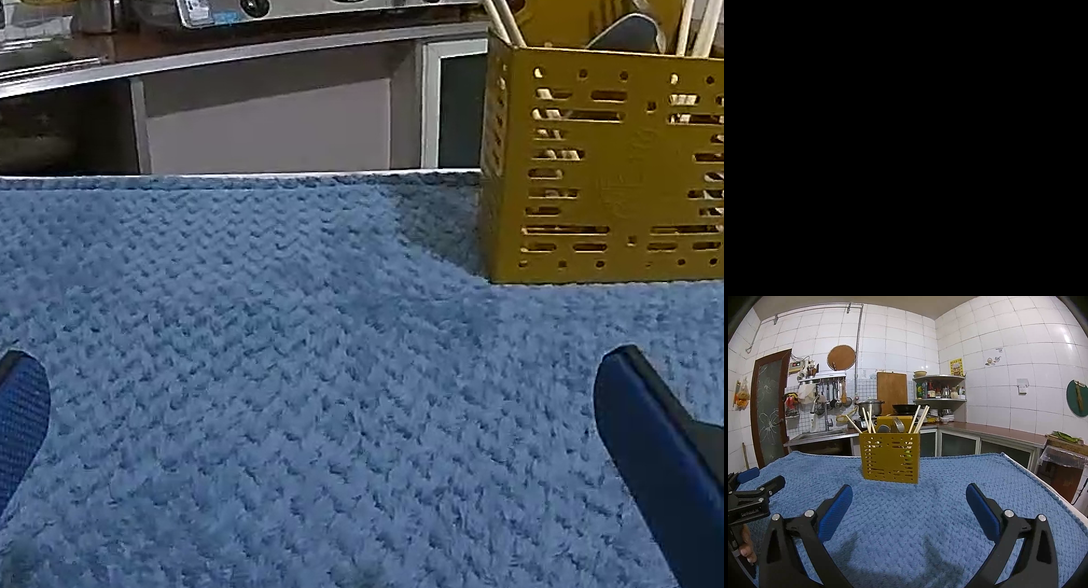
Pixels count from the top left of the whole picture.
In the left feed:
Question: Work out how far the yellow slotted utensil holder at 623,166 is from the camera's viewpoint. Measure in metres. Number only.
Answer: 0.329

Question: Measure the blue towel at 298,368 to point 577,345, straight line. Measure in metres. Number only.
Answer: 0.131

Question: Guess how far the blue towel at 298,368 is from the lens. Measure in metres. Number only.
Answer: 0.295

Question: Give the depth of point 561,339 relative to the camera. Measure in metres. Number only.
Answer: 0.314

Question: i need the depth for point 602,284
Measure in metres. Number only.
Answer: 0.362

